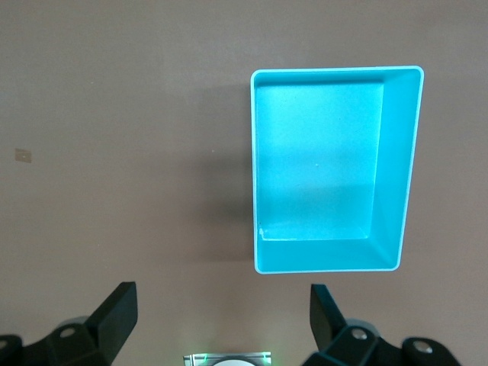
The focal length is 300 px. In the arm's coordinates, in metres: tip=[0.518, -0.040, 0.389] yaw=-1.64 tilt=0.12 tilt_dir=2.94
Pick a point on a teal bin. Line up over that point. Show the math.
Teal bin: pixel (392, 168)
Where the gripper would land: (241, 166)
Error right in the image ≈ 0.251 m
Error up in the image ≈ 0.004 m
Image right, in the arm's axes = (cos(yaw), sin(yaw)) = (cos(-1.64), sin(-1.64)) = (-0.069, -0.998)
Image up, in the arm's axes = (-sin(yaw), cos(yaw)) = (0.998, -0.069)
Move = error right × image right + error up × image up = 0.251 × (-0.069, -0.998) + 0.004 × (0.998, -0.069) = (-0.013, -0.251) m
Goal = tip + move = (0.518, -0.040) + (-0.013, -0.251) = (0.505, -0.291) m
Distance to move = √((-0.013)² + (-0.251)²) = 0.251 m
Lined up already (within 0.02 m)? 0.251 ≥ 0.02, so no
